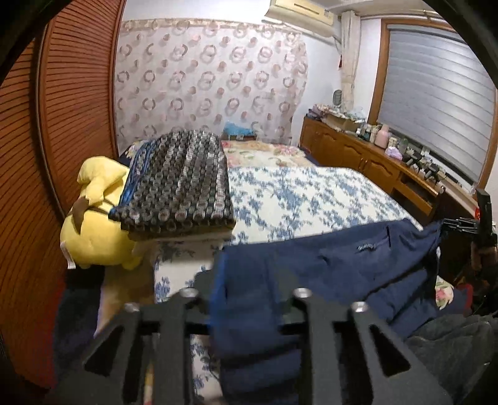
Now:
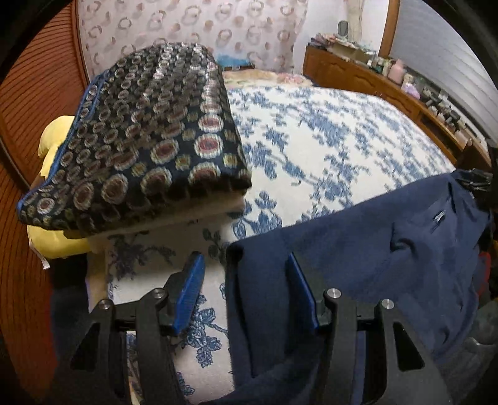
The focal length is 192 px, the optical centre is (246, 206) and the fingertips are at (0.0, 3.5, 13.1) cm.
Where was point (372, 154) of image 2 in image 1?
[319, 214]
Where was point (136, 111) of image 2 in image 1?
[180, 180]
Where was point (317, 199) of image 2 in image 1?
[271, 237]
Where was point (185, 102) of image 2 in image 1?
[208, 183]
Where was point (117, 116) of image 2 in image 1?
[167, 180]
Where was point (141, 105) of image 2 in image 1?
[182, 177]
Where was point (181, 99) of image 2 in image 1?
[205, 179]
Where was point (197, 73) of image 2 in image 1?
[213, 162]
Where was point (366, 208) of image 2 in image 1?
[298, 242]
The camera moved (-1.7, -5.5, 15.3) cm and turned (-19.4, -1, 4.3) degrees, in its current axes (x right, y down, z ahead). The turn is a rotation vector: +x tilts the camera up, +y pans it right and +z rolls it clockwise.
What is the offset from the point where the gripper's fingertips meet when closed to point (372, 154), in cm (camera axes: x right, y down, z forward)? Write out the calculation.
In image 1: (319, 214)
Lens distortion: too large to triangulate
Depth by eye ≈ 21.8 cm
Right of the camera ≈ 17.5 cm
Down from the camera ≈ -7.2 cm
Offset = (right, down, depth) − fingertips = (17.5, -7.2, 21.8) − (0.0, 3.5, 13.1) = (17.5, -10.7, 8.7) cm
Between the fingers? no
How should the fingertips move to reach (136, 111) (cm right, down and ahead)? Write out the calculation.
In image 1: (180, 180)
Lens distortion: too large to triangulate
Depth by eye ≈ 14.0 cm
Right of the camera ≈ -10.2 cm
Down from the camera ≈ -8.8 cm
Offset = (right, down, depth) − fingertips = (-10.2, -8.8, 14.0) − (0.0, 3.5, 13.1) = (-10.2, -12.3, 0.9) cm
Between the fingers? no
